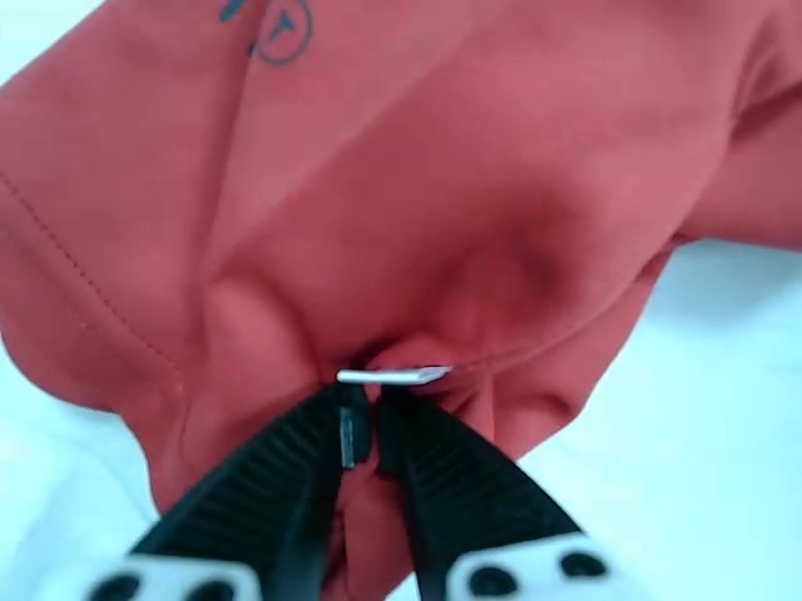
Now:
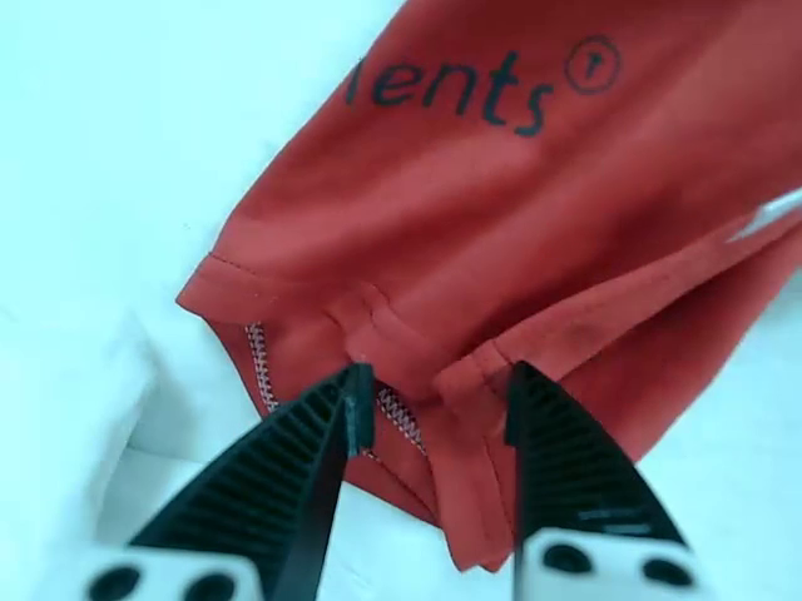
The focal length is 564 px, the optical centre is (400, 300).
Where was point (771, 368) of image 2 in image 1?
[742, 379]
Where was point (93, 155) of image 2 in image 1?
out of view
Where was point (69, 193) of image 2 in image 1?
out of view
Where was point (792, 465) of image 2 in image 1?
[747, 501]
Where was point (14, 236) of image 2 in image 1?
out of view
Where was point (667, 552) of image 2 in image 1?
on the gripper
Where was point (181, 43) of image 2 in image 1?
out of view
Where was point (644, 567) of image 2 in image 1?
on the gripper
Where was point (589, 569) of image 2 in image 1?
on the gripper
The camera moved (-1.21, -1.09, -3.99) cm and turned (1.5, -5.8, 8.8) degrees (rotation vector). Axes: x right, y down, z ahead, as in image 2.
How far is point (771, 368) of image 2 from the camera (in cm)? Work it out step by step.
In image 1: (742, 379)
Lens distortion: small
Corrected for the turn = (742, 379) rotated by (-1.5, 5.8, -8.8) degrees = (837, 338)
Shift in x = 837 − 771 = 66 px
Pixels from centre = 837 − 400 = 437 px
Depth = (focal length × move right − pixels from centre × move ahead) ÷ shift = (564 × (-1.21) − 437 × (-3.99)) ÷ 66 = (-682.44 − (-1743.63)) ÷ 66 = 1061.19 ÷ 66 = 16.1 cm
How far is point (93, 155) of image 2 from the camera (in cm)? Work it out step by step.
In image 1: out of view, so can't triangulate
Depth by eye ≈ 19.5 cm
